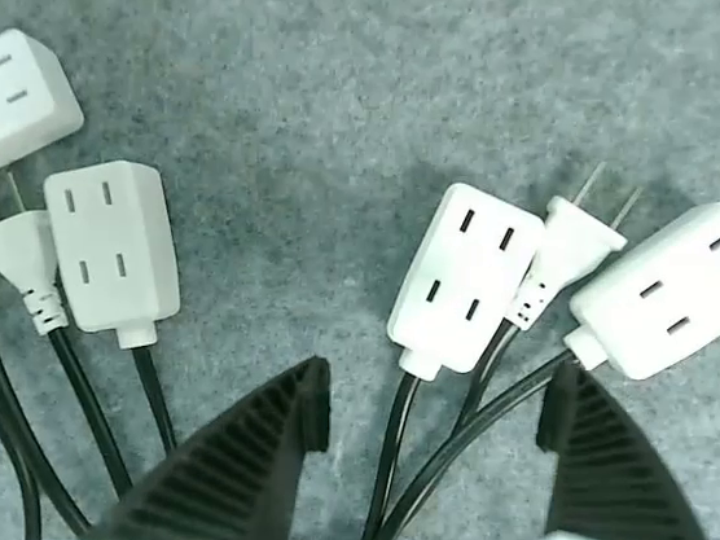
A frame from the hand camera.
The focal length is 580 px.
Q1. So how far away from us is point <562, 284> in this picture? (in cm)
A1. 16.8 centimeters

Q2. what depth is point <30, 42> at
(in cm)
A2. 17.8 centimeters

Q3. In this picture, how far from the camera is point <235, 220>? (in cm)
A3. 18.8 centimeters

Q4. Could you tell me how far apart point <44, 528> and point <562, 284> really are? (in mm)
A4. 190 millimeters

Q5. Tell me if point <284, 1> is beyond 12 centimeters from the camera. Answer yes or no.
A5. yes

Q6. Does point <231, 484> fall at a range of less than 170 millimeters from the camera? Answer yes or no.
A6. yes

